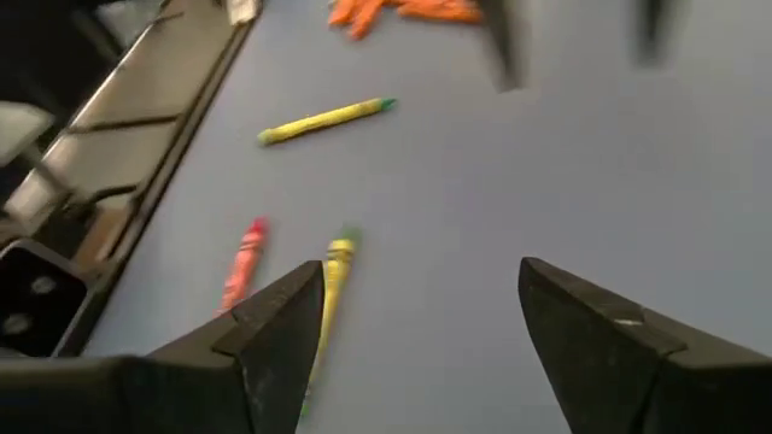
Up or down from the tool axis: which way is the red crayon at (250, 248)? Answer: down
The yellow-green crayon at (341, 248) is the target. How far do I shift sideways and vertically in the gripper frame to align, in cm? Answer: left by 3.2 centimeters and down by 2.6 centimeters
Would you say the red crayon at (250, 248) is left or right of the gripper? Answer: left
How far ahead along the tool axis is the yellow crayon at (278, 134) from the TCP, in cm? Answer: around 16.4 centimeters
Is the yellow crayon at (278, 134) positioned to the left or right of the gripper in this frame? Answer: left
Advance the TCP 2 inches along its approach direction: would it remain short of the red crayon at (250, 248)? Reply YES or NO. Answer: YES
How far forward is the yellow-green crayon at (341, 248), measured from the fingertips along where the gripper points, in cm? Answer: around 7.6 centimeters
